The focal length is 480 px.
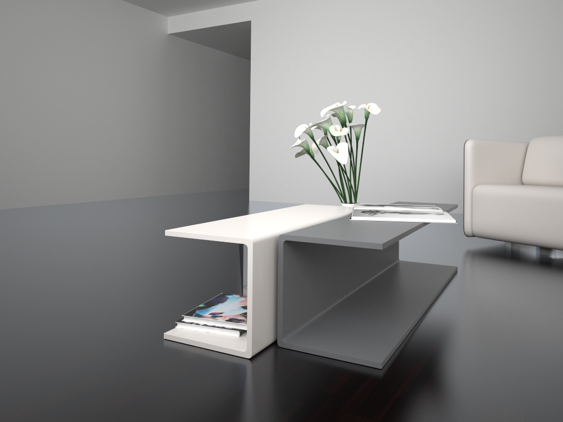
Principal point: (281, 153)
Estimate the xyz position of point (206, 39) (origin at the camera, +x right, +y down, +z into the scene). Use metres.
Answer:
(-1.10, -1.66, 7.07)

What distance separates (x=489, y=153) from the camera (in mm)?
3086

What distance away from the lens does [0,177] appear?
477 centimetres

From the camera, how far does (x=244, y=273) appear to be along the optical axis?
5.63ft

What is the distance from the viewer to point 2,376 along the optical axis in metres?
1.16

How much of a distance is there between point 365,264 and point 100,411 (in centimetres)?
122

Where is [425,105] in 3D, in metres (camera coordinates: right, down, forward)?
(1.48, -0.49, 4.98)

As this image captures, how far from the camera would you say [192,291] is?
75.1 inches

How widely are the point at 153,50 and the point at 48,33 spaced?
154cm

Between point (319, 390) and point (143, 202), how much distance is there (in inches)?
192

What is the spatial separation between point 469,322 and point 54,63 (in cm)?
505

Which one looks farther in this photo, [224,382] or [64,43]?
[64,43]

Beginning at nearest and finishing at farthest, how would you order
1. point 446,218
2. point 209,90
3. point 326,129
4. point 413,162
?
point 446,218 < point 326,129 < point 413,162 < point 209,90

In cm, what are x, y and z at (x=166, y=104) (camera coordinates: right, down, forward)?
(-161, -68, 676)

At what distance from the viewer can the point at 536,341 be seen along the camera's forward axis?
1.41 m

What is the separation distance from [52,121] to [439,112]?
4.10m

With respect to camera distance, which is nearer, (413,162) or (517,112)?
(517,112)

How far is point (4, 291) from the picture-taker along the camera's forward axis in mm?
1881

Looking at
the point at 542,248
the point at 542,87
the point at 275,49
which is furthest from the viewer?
the point at 275,49

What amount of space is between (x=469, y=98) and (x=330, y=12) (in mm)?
1845

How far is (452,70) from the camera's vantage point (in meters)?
4.85

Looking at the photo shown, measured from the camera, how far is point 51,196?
5246mm

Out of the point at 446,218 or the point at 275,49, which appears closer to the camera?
the point at 446,218
